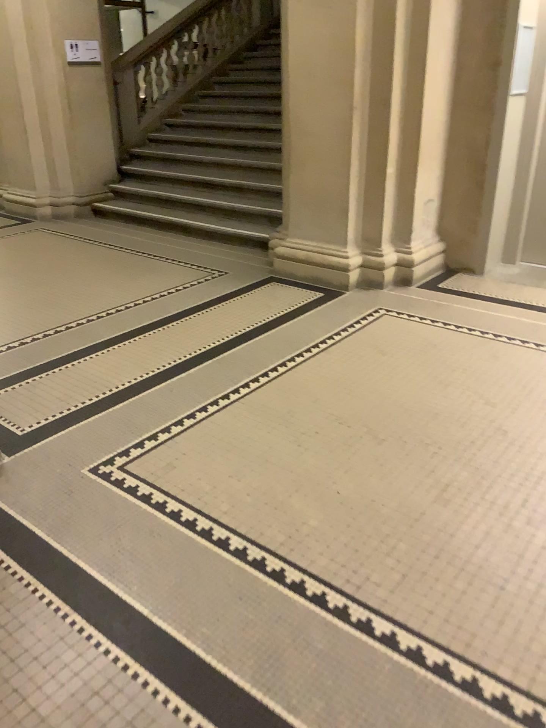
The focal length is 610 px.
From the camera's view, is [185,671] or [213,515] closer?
[185,671]

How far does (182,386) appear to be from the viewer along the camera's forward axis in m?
3.13

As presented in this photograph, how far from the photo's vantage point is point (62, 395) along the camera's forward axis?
3.06m

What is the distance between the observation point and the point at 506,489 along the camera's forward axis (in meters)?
2.33

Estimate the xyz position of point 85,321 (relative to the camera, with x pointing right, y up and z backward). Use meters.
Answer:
(-1.23, 0.23, -3.99)

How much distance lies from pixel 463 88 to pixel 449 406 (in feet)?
8.61

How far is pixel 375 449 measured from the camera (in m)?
2.59

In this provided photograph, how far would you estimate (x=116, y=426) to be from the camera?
2.78 meters

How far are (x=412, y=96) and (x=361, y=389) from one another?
2.31 meters

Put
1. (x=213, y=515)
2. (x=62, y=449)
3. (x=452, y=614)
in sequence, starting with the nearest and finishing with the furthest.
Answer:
(x=452, y=614) < (x=213, y=515) < (x=62, y=449)

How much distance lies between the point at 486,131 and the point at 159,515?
12.1 feet

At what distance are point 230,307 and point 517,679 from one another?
3.01 metres

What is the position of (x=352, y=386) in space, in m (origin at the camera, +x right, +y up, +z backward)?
(0.41, -0.16, -3.10)

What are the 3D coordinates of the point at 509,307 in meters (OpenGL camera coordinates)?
(1.63, 0.34, -4.16)

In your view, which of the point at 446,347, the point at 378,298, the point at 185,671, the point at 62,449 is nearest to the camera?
the point at 185,671

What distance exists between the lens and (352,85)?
402cm

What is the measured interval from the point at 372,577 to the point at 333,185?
313 cm

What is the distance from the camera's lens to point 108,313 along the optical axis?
4.14 metres

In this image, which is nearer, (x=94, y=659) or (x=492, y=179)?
(x=94, y=659)

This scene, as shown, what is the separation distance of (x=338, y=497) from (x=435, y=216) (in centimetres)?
295

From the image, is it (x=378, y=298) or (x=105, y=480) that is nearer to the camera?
(x=105, y=480)

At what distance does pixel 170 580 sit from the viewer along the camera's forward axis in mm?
1929

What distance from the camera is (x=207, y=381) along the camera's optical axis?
3180 millimetres
